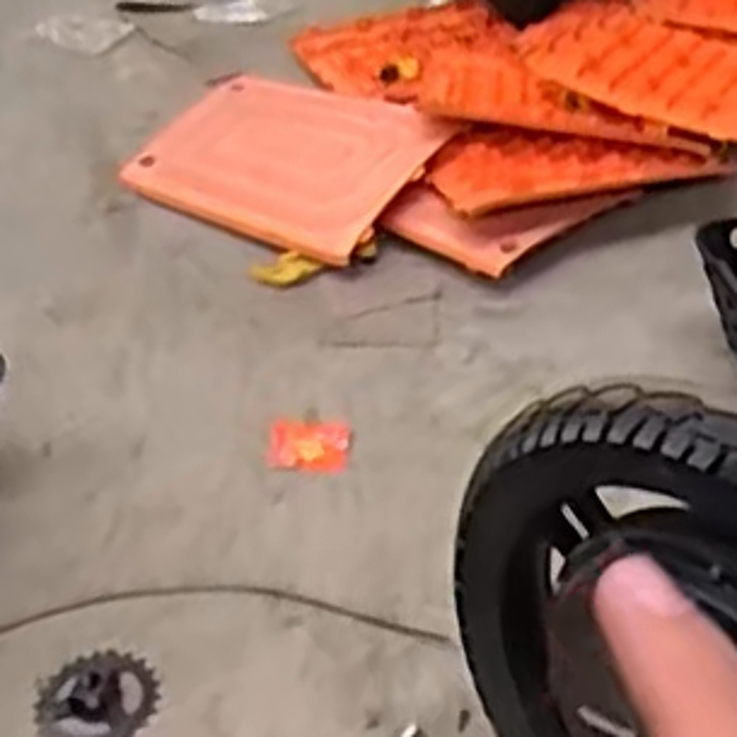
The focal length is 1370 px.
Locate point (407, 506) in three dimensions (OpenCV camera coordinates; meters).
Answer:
(0.034, 0.117, 1.194)

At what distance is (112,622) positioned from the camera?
3.656 feet

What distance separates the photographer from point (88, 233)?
4.661 feet

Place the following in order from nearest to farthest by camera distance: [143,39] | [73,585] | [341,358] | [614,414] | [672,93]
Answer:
[614,414]
[73,585]
[341,358]
[672,93]
[143,39]

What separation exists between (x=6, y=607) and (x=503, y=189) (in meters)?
0.629

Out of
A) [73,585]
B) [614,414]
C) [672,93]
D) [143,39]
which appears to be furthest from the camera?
[143,39]

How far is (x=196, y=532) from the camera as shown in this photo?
1197 millimetres

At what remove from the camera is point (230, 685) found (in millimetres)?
1073

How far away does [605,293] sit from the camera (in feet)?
4.614

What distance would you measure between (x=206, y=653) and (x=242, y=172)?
64.0 centimetres

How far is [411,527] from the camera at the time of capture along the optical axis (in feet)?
3.862

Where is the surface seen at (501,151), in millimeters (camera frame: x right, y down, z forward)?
(147, -241, 1510)

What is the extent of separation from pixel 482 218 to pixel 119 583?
0.505 metres

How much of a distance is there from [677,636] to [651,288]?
124.6cm

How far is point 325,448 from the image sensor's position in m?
1.252

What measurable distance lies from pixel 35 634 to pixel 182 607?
4.37 inches

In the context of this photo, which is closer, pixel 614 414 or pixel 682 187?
pixel 614 414

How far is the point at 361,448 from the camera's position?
125.7 cm

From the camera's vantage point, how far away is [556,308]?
4.607 ft

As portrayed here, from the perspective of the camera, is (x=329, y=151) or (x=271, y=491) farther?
(x=329, y=151)

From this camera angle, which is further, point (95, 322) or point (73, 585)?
point (95, 322)

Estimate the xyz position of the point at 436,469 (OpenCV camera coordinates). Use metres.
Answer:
(0.060, 0.088, 1.218)

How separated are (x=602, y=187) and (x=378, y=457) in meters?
0.417
